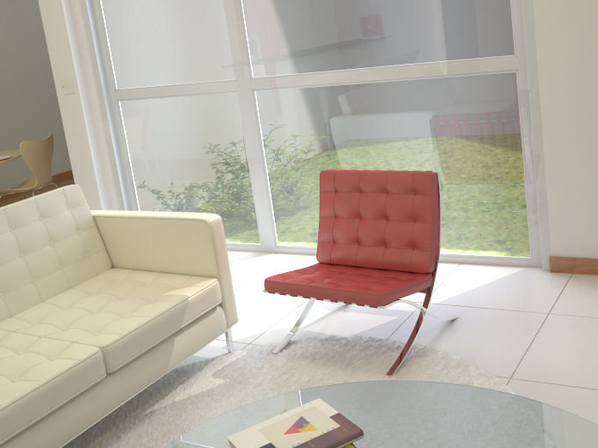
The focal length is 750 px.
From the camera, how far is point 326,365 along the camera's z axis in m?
3.67

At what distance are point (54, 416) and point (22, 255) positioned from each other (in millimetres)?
1057

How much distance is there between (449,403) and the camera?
2408 mm

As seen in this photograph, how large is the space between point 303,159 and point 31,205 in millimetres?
1927

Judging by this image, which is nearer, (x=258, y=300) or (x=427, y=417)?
(x=427, y=417)

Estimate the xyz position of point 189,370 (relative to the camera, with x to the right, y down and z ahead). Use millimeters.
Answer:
(-543, 723, 3842)

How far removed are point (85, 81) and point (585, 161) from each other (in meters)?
3.80

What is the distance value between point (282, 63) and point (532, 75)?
1691mm

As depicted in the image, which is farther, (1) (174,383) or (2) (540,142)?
(2) (540,142)

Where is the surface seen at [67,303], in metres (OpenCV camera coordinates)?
(-1.12, 0.38, 3.74)

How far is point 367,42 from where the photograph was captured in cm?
464

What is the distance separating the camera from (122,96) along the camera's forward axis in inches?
230

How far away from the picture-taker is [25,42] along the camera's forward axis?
29.9 feet

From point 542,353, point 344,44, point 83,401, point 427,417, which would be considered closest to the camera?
point 427,417

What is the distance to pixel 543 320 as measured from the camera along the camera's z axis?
12.5 ft

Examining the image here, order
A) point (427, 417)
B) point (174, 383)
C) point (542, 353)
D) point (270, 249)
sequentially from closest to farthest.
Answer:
point (427, 417) → point (542, 353) → point (174, 383) → point (270, 249)

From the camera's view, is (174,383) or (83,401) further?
(174,383)

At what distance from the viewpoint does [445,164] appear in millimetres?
4617

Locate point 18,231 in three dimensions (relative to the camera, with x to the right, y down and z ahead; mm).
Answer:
(-1374, 34, 3765)

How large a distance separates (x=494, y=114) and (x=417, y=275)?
122 centimetres

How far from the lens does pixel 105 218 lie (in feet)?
13.4

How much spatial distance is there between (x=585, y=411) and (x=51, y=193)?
2.75 m

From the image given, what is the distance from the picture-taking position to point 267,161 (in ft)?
17.4
